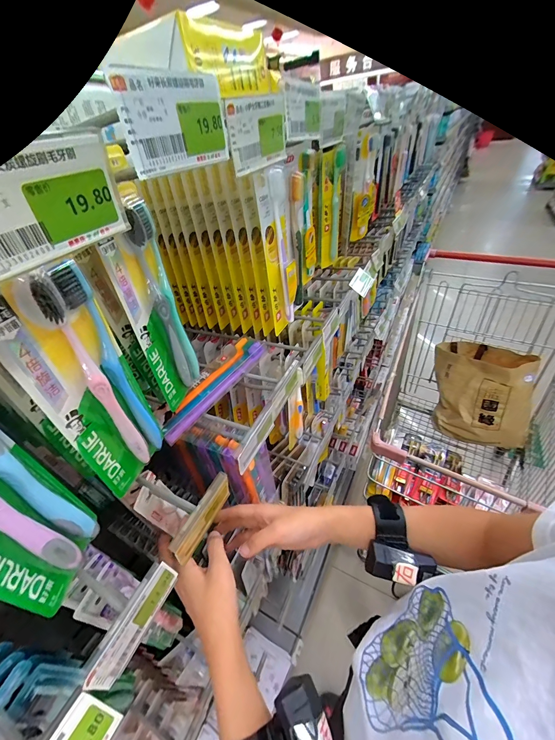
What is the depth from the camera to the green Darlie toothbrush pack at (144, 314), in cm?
27.6
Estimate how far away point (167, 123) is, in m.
0.158
